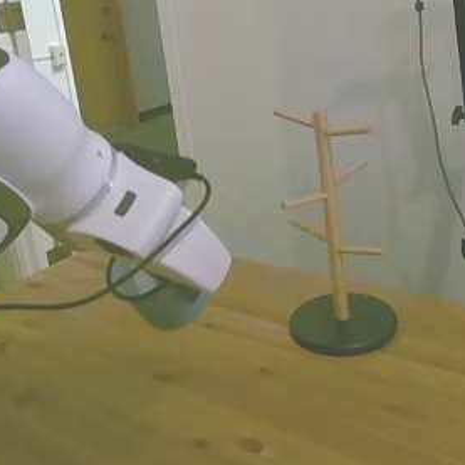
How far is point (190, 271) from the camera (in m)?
0.52
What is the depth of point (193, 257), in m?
0.52
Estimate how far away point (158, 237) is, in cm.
49.6
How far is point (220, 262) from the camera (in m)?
0.54
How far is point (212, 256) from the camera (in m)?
0.53
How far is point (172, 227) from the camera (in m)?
0.51
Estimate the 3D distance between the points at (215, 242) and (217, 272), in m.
0.03
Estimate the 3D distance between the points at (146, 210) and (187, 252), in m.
0.05
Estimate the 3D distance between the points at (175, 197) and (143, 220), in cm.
3.1
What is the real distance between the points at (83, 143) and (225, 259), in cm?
15.2
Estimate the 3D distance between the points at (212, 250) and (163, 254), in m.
0.04
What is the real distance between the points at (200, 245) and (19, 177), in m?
0.15
